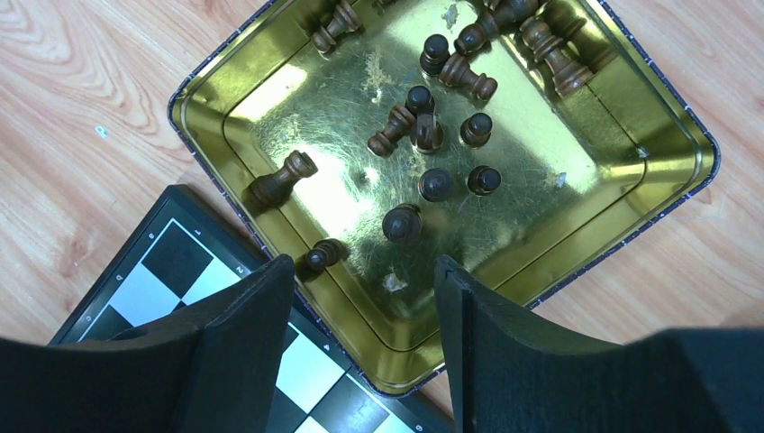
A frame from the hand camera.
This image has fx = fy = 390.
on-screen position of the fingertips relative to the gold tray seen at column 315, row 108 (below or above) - Below.
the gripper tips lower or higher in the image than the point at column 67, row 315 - Higher.
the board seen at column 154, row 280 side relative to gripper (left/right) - Left.
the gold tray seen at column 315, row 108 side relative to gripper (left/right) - Left.
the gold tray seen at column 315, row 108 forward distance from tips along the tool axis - 10 cm.
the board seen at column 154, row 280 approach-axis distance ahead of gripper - 3 cm.
